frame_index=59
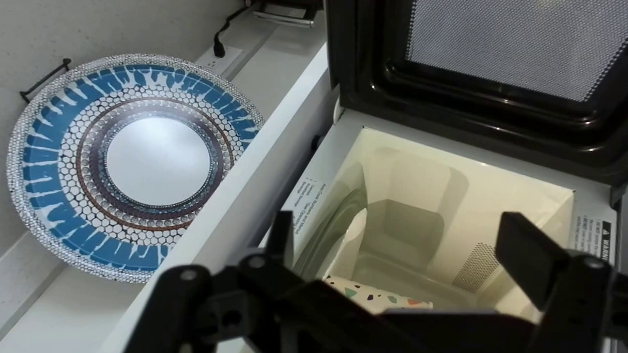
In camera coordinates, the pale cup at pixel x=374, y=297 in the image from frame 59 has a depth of 372 mm.
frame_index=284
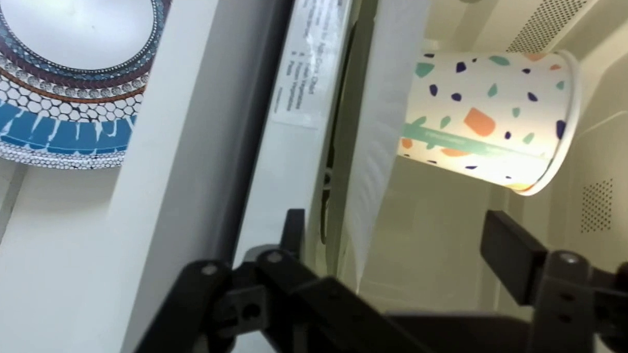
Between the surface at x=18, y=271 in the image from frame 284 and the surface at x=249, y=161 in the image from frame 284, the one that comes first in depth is the surface at x=249, y=161 in the image from frame 284.
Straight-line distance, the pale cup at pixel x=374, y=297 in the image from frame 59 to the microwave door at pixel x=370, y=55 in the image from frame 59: 228 mm.
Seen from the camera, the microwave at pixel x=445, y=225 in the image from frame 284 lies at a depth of 479 mm.
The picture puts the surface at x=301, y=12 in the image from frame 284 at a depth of 198 mm.
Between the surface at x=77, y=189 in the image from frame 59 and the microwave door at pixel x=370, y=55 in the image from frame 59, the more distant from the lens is the surface at x=77, y=189 in the image from frame 59.
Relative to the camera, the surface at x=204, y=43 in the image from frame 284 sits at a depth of 148 mm.
